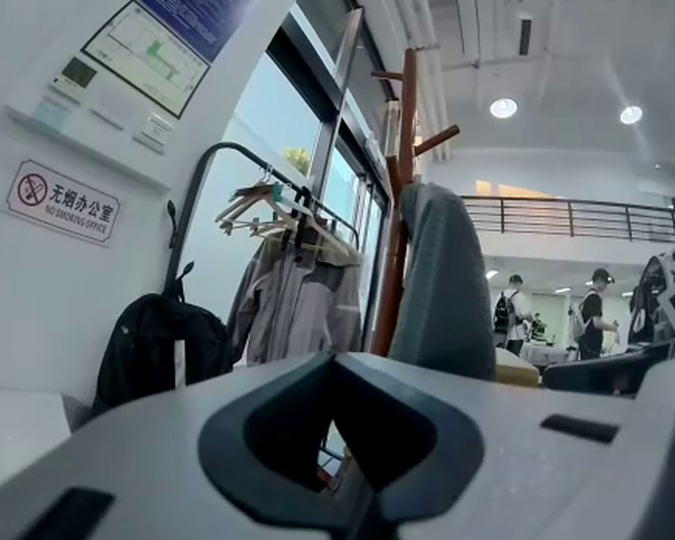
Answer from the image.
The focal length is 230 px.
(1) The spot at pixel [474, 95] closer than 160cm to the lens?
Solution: No.
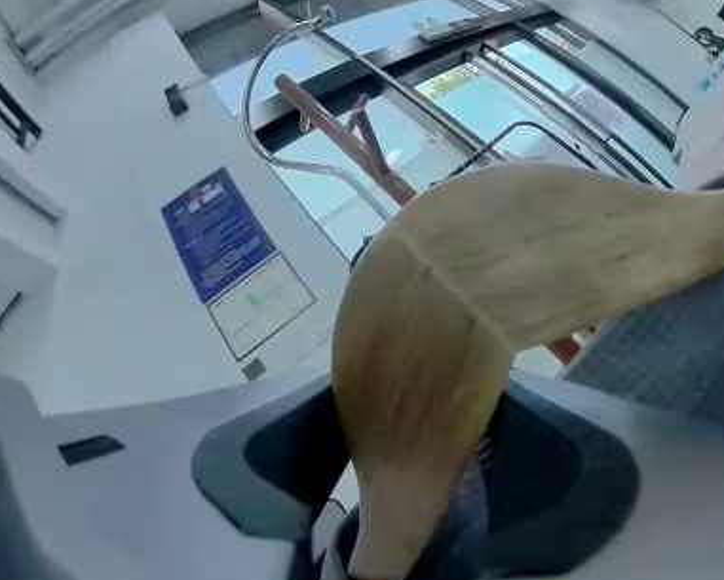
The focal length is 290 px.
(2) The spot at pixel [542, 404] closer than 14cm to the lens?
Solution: Yes.
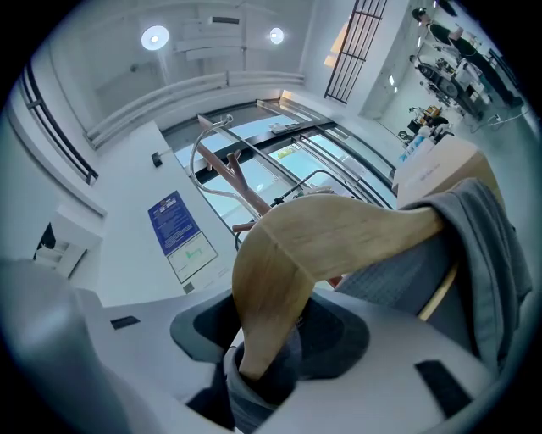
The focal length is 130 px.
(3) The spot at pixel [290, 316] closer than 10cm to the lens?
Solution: Yes.
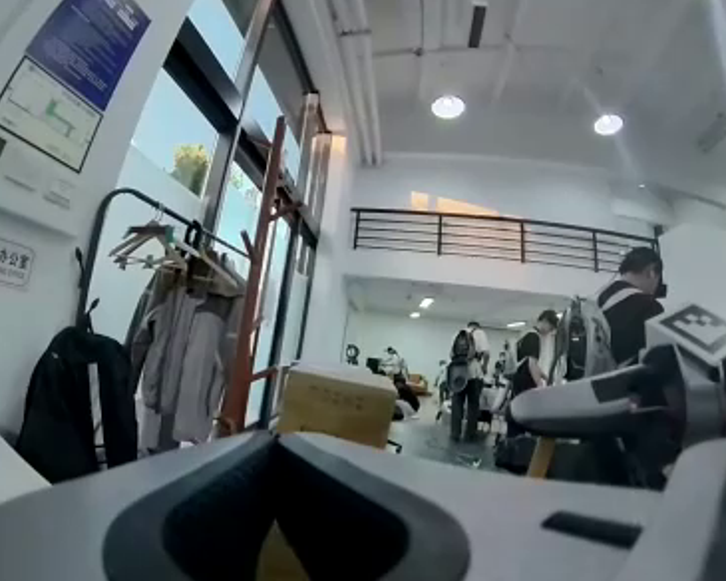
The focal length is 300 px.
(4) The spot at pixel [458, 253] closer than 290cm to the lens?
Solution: No.
